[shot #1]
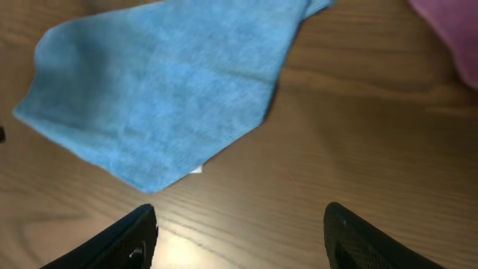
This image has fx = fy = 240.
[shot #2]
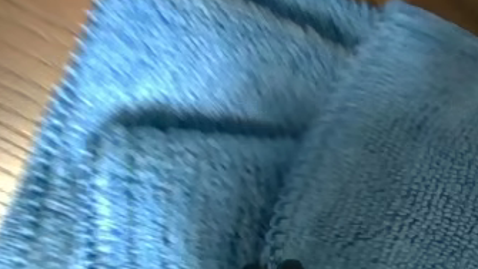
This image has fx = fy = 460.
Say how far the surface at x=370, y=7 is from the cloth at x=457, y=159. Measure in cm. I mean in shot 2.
4.7 cm.
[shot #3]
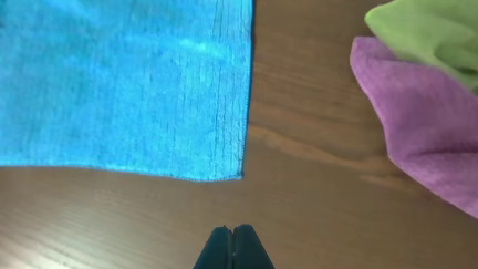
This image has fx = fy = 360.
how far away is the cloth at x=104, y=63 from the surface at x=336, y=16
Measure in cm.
26.1 cm.
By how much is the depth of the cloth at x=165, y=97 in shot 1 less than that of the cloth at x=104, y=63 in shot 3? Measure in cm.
11.0 cm.
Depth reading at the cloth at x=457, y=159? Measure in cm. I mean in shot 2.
12.1 cm.
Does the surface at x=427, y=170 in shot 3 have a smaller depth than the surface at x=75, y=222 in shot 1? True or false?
False.
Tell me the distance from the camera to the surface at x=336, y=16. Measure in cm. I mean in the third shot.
40.0 cm.
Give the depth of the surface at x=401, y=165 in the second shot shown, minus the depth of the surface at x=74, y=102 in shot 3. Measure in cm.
-24.9 cm.
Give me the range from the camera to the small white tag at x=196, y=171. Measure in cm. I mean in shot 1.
25.2 cm.
